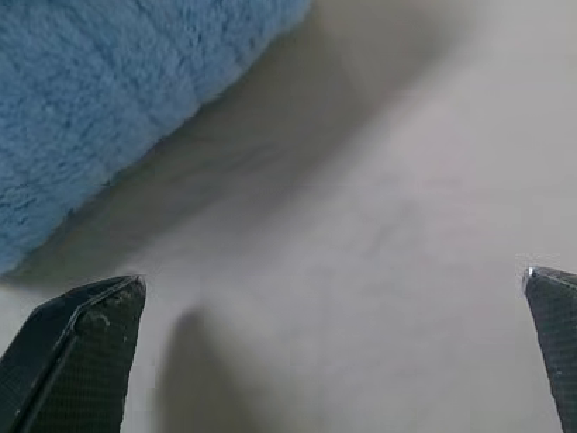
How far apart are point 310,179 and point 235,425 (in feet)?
0.191

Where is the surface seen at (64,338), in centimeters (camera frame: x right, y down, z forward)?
(-2.8, 1.5, 6.8)

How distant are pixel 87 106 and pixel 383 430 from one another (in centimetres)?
8.1

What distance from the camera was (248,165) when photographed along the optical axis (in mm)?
135

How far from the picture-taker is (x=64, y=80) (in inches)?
3.92

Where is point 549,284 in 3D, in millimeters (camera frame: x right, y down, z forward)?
(44, 11, 93)

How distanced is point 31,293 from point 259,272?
1.96 inches

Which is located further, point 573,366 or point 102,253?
point 102,253

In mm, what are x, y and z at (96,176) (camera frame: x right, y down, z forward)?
(-38, -8, 111)

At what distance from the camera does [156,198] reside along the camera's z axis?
0.132 m

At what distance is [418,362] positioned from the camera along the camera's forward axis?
107 mm

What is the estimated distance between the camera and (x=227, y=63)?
0.398ft

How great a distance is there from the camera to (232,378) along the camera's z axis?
109mm

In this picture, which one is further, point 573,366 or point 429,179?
point 429,179

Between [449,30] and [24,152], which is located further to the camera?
[449,30]

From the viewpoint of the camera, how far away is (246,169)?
13.4 centimetres

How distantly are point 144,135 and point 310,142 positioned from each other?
0.041 meters

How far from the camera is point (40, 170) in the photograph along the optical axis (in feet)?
0.330

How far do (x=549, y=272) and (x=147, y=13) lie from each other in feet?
0.285

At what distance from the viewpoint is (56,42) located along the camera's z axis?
9.8 centimetres

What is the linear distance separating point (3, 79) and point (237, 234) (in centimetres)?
5.5
